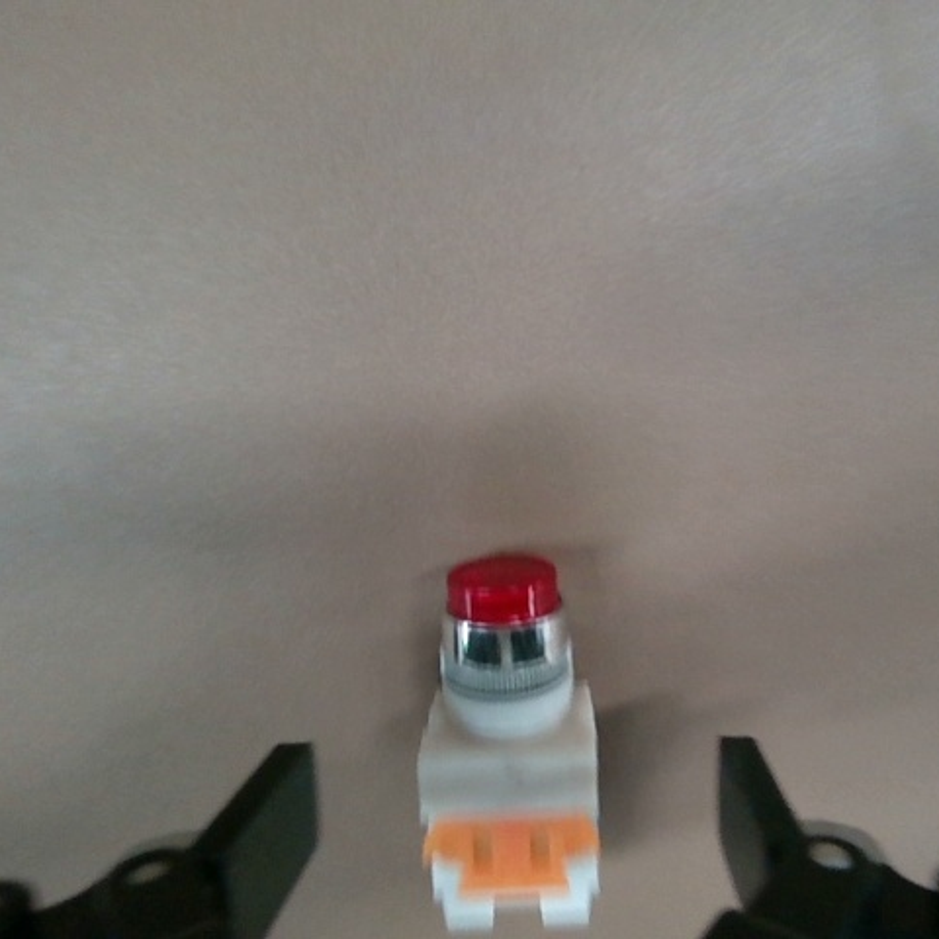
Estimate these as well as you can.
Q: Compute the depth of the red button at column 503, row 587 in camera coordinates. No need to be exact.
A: About 15 centimeters
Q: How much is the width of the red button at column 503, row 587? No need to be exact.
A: About 2 centimeters
